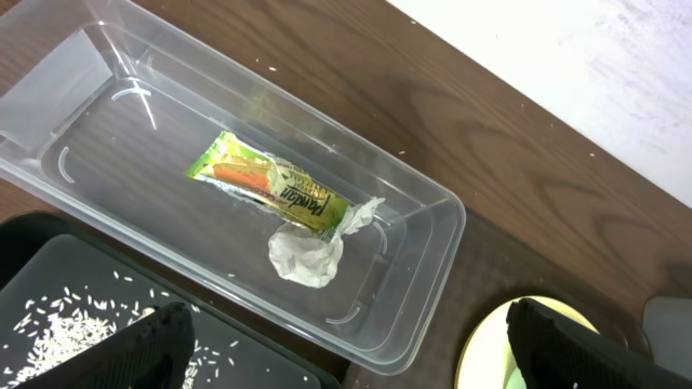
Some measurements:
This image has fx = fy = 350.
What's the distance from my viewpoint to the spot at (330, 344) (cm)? Around 21.2 centimetres
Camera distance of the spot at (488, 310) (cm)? Around 35.1 centimetres
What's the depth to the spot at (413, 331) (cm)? Around 22.2 centimetres
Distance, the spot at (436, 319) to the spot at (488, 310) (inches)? Around 2.3 inches
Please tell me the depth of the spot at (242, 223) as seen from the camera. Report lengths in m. Around 0.311 metres
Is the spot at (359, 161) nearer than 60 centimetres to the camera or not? Yes
